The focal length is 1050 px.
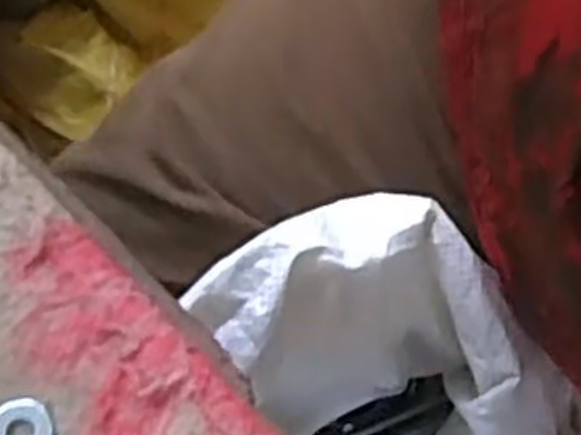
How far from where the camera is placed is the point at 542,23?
34.6 centimetres

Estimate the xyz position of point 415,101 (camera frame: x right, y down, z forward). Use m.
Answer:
(0.052, -0.047, 0.437)

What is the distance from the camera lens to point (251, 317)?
0.38m

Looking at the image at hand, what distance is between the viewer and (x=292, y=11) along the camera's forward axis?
47.0 cm

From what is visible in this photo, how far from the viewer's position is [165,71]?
0.49 m

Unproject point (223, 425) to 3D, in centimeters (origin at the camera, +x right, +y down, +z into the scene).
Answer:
(-1.9, 6.0, 30.1)

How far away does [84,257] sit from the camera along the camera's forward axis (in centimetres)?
32.1

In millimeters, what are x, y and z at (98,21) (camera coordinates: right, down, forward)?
(-139, -143, 821)

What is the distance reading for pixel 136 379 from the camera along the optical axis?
30.6 cm

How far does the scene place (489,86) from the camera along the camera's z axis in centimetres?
38.9

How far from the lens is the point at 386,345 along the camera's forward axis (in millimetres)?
454

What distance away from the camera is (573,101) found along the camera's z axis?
318 millimetres
